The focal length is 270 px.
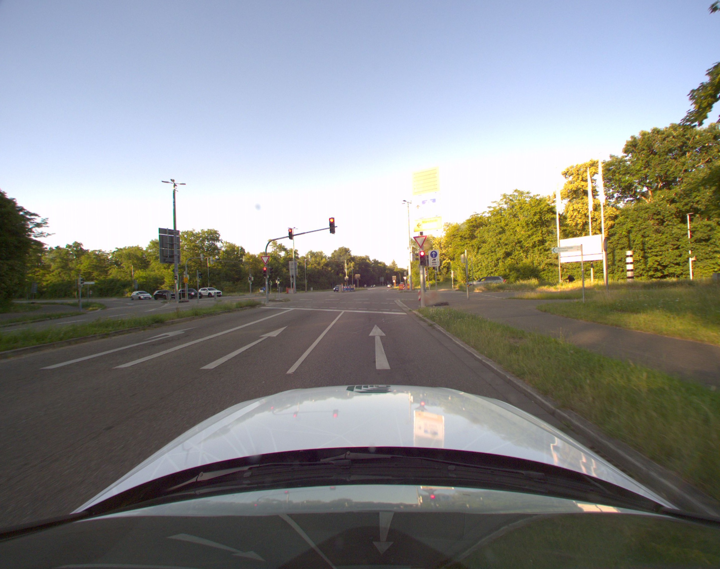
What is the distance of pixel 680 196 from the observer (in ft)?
30.5

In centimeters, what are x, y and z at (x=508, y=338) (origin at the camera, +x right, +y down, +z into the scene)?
(333, 127, 627)

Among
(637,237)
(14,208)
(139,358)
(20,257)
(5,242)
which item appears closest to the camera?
(139,358)

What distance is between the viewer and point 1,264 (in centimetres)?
2504

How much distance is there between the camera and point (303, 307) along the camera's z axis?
699 inches

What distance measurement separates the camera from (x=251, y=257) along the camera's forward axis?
7782 cm

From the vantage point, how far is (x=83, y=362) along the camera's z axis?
5389 mm

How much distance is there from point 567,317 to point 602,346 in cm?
410

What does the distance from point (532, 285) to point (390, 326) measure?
2315 cm

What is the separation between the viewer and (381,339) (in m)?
7.15

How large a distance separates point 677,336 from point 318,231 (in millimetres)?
18762

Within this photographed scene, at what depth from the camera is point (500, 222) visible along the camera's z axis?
61.8 metres

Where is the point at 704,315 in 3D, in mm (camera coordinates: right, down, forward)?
(8420, 795, 6684)

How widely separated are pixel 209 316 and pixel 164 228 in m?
26.3

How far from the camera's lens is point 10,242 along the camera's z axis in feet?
81.8

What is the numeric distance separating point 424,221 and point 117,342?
1343 cm

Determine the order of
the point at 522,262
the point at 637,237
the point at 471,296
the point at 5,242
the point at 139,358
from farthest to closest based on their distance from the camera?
the point at 522,262, the point at 637,237, the point at 5,242, the point at 471,296, the point at 139,358

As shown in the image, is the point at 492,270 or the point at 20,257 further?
the point at 492,270

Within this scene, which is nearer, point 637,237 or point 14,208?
point 14,208

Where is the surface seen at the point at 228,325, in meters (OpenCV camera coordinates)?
(-5.18, 1.60, 10.24)

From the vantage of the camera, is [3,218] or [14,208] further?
[14,208]

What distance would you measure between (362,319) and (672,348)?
8.42m

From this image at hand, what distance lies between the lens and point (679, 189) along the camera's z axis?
9.28 metres
